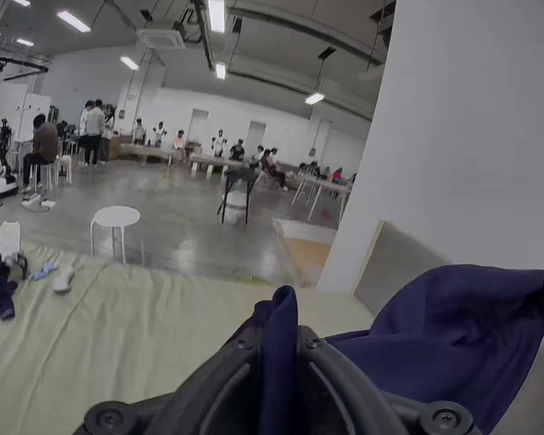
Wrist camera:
(1) Estimate how far from the lens pixel (290, 43) is. (Unit: meters) A rough figure will do.
Solution: approx. 5.9 m
(2) Is pixel (255, 252) less than 3.3 m out from the lens? (yes/no)
Solution: yes
(3) Is pixel (217, 211) nearer to the point the photo was taken from than pixel (154, 104)? (yes/no)
Solution: yes
